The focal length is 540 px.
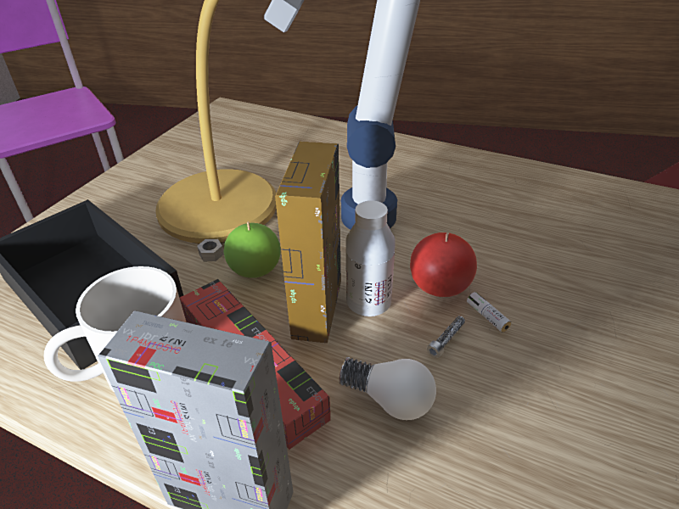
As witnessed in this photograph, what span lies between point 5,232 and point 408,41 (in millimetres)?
2258

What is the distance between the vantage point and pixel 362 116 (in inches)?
22.88

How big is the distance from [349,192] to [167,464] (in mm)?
404

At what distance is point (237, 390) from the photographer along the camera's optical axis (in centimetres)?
27.6

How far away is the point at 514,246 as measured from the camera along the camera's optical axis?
25.27 inches

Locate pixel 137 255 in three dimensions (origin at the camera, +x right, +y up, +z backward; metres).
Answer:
(-0.224, -0.001, -0.592)

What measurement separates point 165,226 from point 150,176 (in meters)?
0.15

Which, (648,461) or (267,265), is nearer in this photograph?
(648,461)

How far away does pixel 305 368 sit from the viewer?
507 millimetres

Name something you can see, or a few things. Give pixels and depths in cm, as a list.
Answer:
- box (311, 238): 44.7 cm
- bolt (445, 338): 51.8 cm
- bulb (393, 385): 43.6 cm
- battery (489, 312): 54.2 cm

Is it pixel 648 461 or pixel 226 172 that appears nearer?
pixel 648 461

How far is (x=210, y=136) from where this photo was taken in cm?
63.9

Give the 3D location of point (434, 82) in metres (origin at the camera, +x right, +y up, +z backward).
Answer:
(0.502, 0.904, -2.813)

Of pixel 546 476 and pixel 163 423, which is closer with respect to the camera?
pixel 163 423

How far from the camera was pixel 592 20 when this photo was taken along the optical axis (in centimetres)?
250.4

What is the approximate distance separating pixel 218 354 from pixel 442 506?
0.23m

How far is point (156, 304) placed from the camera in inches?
20.25

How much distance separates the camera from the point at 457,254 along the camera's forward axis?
53.9cm
